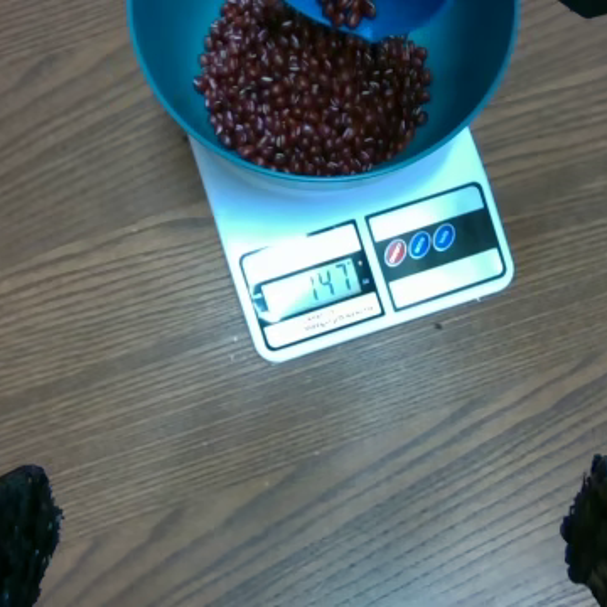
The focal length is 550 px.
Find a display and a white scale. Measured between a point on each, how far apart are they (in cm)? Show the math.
Display: pixel (316, 287), depth ~ 30.3 cm
White scale: pixel (358, 255), depth ~ 30.3 cm
Offset across the image ~ 2.9 cm
Depth offset = 30.3 - 30.3 = 0.0 cm
Distance = sqrt(offset across the image**2 + depth offset**2) = sqrt(2.9**2 + 0.0**2) = 2.9 cm
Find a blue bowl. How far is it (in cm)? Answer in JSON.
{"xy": [469, 36], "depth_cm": 26.9}
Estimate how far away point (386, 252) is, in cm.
30.4
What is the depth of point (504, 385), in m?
0.317
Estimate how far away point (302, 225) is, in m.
0.302
